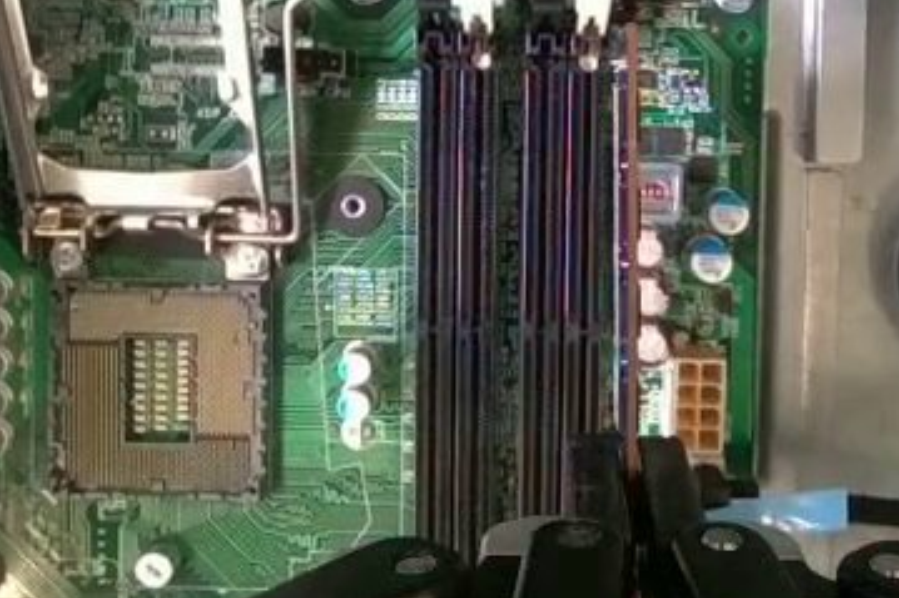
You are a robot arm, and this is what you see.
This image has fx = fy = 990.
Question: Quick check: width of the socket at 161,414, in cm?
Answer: 4.1 cm

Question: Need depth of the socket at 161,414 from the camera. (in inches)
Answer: 7.7 in

